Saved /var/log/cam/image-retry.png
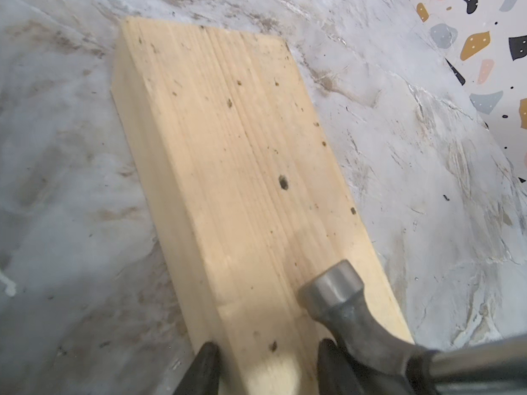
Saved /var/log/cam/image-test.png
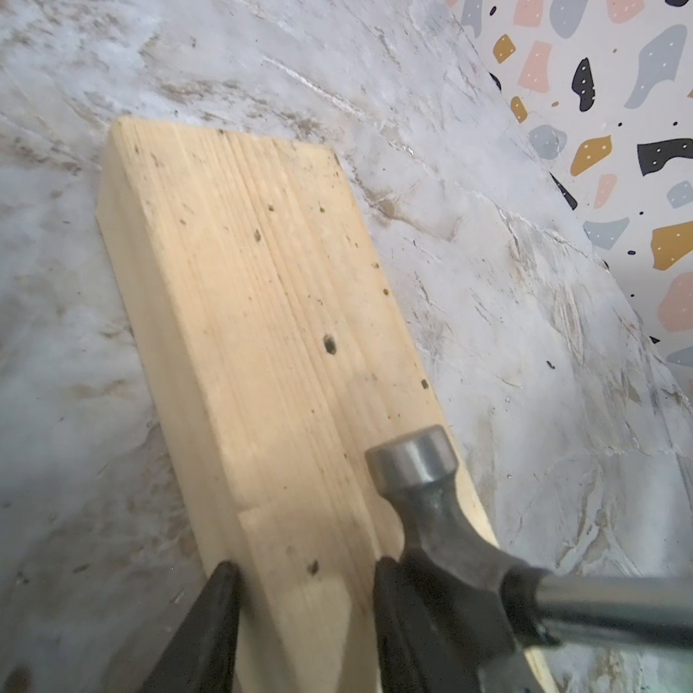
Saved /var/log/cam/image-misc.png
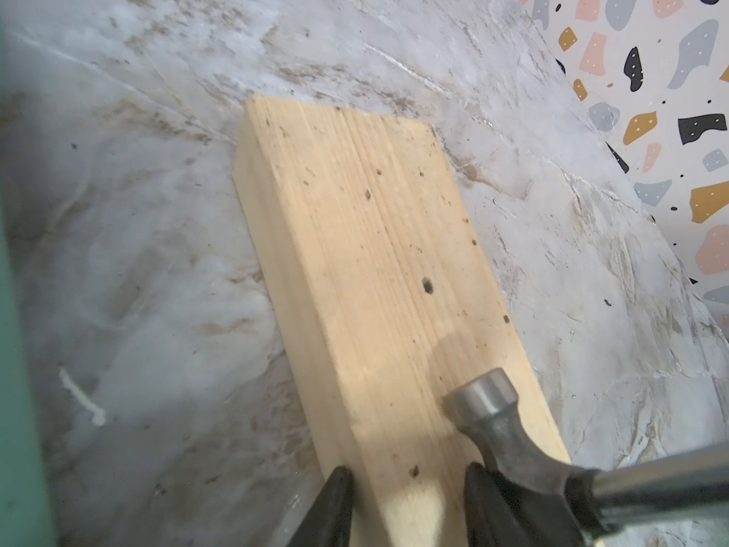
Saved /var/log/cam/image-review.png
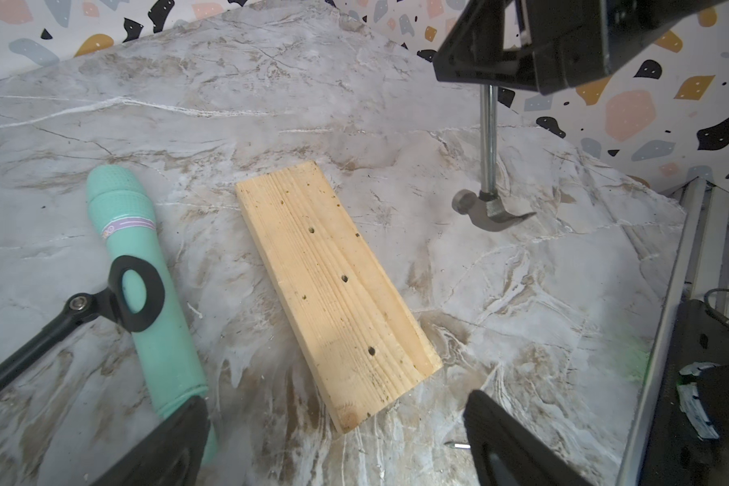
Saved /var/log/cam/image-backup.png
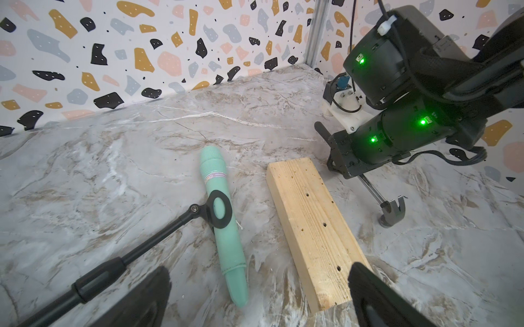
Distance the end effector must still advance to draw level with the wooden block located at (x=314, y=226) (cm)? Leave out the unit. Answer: 12.7
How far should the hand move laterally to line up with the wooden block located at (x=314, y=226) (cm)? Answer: right 7.5
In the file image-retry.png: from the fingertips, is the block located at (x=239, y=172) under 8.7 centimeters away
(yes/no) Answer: yes
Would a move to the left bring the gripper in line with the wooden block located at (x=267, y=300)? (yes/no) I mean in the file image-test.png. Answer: yes
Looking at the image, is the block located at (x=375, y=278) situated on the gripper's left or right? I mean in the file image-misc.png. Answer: left
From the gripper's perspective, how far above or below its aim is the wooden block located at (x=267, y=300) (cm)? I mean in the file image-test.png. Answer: up 5.3
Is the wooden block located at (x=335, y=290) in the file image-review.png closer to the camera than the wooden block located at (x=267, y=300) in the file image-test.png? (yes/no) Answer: no
